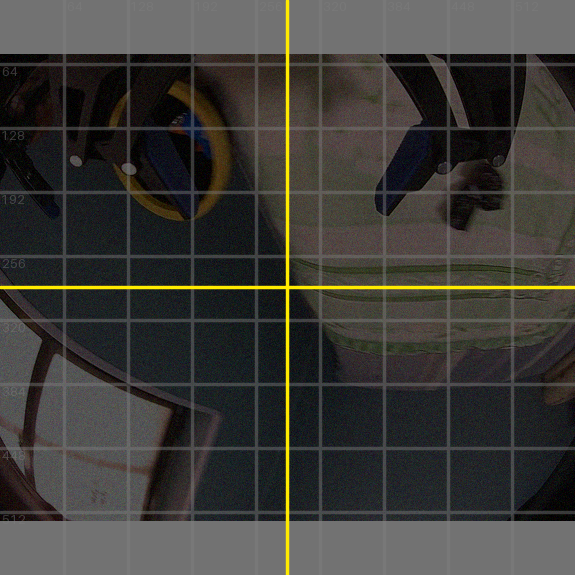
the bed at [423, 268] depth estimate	34.3 cm
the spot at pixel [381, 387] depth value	119.5 cm
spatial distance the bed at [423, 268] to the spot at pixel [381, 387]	117.2 cm
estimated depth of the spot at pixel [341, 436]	113.2 cm
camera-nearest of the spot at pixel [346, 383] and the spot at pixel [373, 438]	the spot at pixel [373, 438]
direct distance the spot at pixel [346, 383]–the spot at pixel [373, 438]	45.2 cm
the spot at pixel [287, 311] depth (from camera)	126.5 cm
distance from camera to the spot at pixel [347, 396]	130.7 cm
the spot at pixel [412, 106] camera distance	16.3 cm
